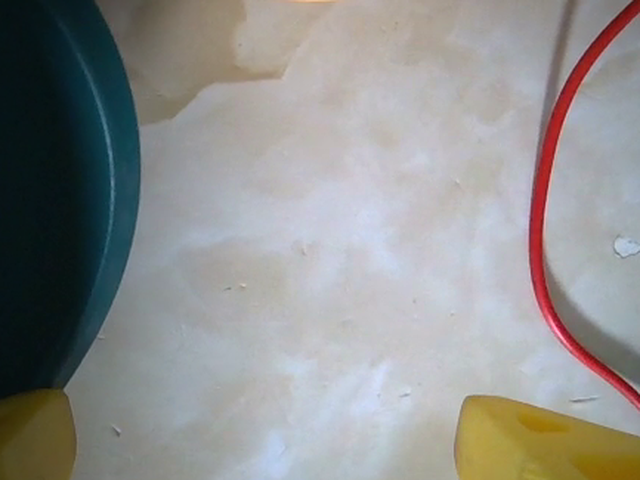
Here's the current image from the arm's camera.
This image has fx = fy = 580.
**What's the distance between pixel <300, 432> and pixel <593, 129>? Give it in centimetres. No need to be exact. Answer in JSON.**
{"value_cm": 11}

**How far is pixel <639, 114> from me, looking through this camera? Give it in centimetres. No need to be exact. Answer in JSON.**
{"value_cm": 16}

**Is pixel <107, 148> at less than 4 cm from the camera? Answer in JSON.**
{"value": false}

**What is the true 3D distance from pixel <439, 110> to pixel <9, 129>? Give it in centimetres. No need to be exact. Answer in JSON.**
{"value_cm": 10}

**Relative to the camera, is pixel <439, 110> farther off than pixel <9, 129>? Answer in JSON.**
{"value": true}

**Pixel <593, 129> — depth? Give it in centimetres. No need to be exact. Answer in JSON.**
{"value_cm": 16}

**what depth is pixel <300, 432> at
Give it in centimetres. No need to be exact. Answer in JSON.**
{"value_cm": 14}

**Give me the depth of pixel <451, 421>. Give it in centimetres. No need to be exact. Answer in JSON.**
{"value_cm": 15}

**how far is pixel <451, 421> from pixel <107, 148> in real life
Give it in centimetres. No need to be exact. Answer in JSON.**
{"value_cm": 11}

